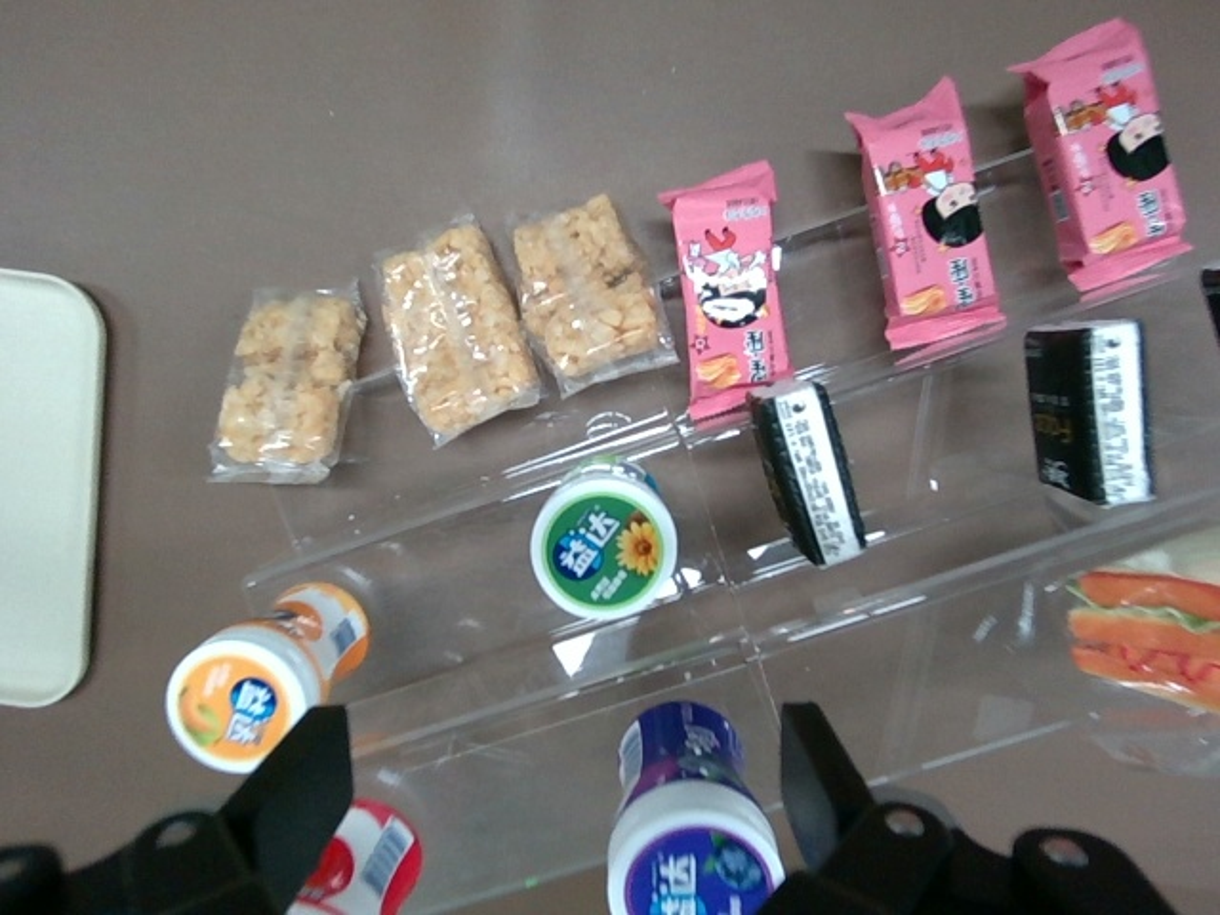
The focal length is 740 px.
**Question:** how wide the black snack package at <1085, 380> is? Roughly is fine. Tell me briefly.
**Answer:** Approximately 5 cm.

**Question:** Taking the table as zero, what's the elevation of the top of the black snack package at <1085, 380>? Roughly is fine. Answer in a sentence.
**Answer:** It reaches 14 cm.

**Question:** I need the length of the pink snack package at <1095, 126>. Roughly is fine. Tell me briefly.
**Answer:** About 12 cm, I think.

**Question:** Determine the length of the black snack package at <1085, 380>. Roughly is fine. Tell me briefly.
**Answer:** close to 7 cm

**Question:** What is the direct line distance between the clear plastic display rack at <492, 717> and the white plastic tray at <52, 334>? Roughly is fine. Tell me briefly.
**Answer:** About 35 cm.

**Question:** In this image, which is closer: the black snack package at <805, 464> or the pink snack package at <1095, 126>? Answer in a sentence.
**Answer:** It looks like the black snack package is nearer.

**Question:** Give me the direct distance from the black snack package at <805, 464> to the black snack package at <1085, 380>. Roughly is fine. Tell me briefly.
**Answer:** 12 cm

